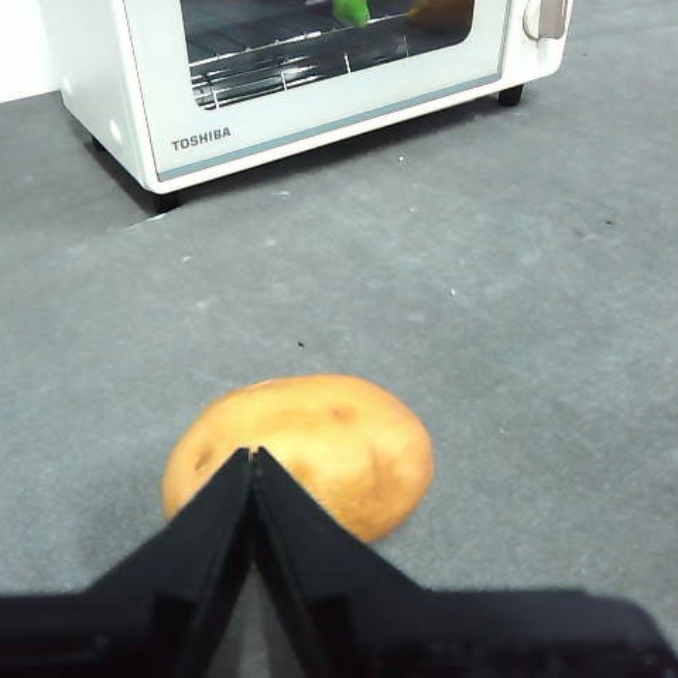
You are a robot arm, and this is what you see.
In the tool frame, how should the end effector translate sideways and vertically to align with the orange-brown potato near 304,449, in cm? The gripper should go 1.5cm to the right and 2.8cm down.
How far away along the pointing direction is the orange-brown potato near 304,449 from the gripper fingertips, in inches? 2.5in ahead.
